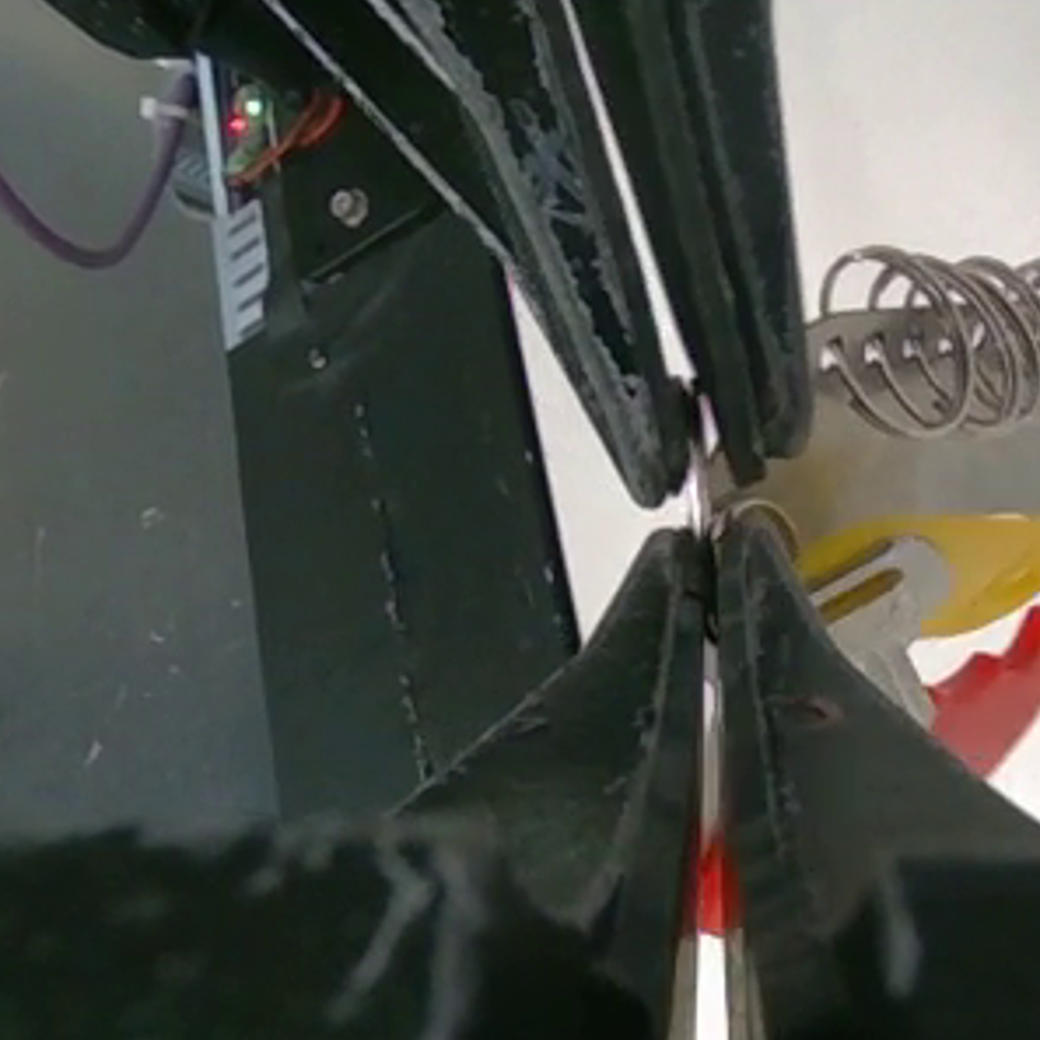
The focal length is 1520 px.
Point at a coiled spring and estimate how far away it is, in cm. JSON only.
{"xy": [978, 348], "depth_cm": 17.6}
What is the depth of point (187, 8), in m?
0.524
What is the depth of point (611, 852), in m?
0.072
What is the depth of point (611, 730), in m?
0.092
